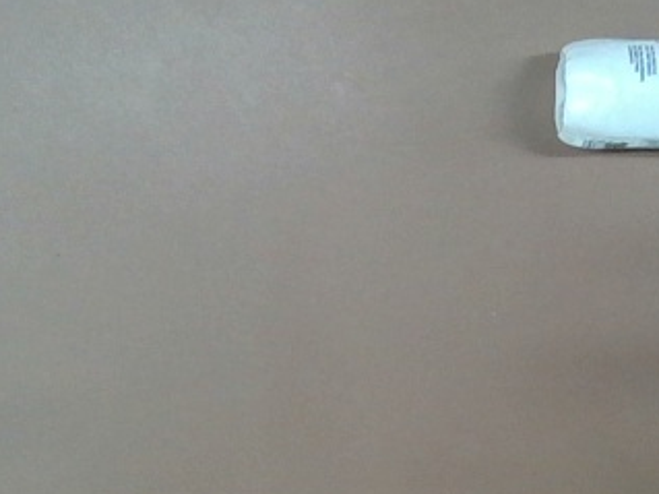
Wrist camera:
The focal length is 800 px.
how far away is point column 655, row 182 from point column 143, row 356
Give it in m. 0.434 metres
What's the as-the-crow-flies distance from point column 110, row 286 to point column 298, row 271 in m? 0.155 metres
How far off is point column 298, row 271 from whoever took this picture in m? 0.648 metres
